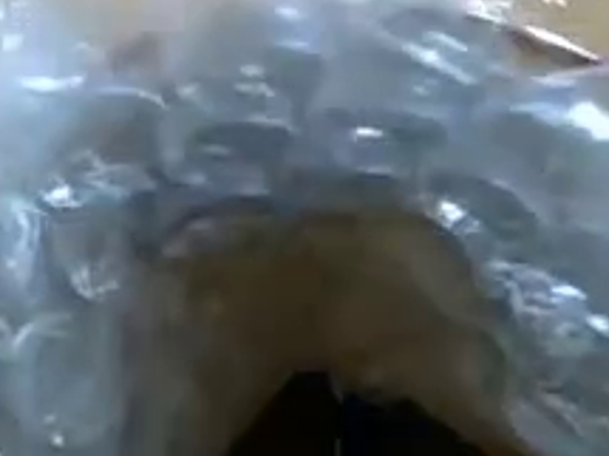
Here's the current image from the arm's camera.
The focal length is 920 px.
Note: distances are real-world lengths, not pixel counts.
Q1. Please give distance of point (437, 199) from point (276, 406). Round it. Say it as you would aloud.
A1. Three centimetres.

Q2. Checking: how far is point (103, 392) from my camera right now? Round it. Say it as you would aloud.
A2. Eleven centimetres.

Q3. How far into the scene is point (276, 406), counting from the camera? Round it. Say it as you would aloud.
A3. Nine centimetres.

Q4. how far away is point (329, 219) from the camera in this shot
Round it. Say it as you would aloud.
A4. Ten centimetres.

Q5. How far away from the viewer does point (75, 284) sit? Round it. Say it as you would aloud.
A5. Eleven centimetres.

